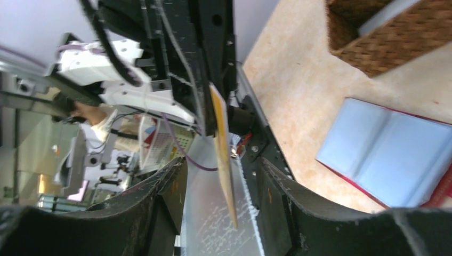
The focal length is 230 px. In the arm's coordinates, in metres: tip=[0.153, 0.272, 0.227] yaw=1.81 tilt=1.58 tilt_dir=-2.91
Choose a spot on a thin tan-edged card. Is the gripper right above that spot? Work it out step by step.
Thin tan-edged card: at (222, 135)
Spot straight below the gripper: (401, 218)
Offset right in the image ≈ 0.012 m (measured parallel to the ground, though from here the point appears left of the landing spot)
Offset up in the image ≈ 0.010 m
Image right, in the arm's axes = (cos(yaw), sin(yaw)) = (cos(1.81), sin(1.81)) = (-0.237, 0.972)
Image up, in the arm's axes = (-sin(yaw), cos(yaw)) = (-0.972, -0.237)
Move = offset right × image right + offset up × image up = 0.012 × (-0.237, 0.972) + 0.010 × (-0.972, -0.237) = (-0.013, 0.009) m
Goal = tip + move = (0.153, 0.272) + (-0.013, 0.009) = (0.140, 0.281) m
Length of the move = √((-0.013)² + 0.009²) = 0.016 m
Lined up (within 0.02 m)? 0.016 < 0.02, so yes
